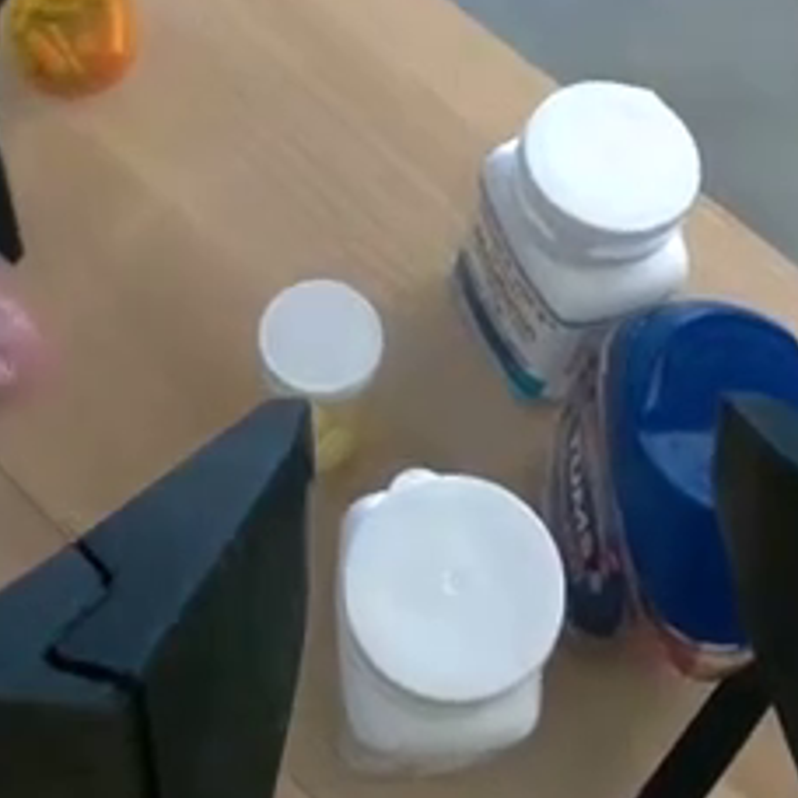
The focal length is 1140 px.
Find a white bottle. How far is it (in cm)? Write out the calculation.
Location: (449, 614)
Opposite edges: (451, 474), (451, 768)
Span in the image = 768 - 474 = 294 px
Real span ~ 5.1 cm
Distance = focal length * real span / span in the image = 1140 * 5.1 / 294 = 19.8 cm
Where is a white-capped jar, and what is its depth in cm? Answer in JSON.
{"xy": [586, 229], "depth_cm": 23.6}
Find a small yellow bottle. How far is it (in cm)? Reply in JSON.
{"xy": [320, 358], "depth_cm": 23.8}
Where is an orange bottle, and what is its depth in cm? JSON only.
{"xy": [71, 8], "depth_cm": 30.8}
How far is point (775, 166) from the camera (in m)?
1.598
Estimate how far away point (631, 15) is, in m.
1.703
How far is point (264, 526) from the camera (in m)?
0.082
